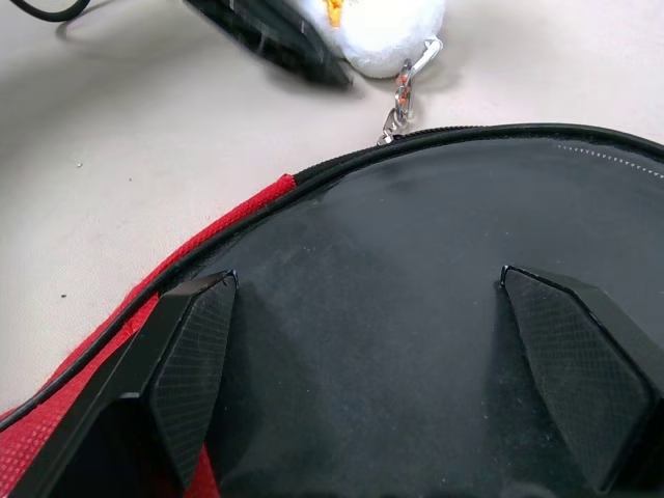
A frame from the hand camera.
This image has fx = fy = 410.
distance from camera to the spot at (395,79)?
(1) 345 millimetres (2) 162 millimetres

2

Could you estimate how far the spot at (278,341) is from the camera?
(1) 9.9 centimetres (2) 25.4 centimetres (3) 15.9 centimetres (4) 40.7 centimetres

1

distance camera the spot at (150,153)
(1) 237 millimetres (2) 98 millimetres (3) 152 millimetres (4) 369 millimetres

3

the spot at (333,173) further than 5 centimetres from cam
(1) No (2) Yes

2

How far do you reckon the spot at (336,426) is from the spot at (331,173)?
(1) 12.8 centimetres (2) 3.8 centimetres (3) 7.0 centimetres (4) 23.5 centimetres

3

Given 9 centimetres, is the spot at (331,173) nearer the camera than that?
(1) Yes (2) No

2

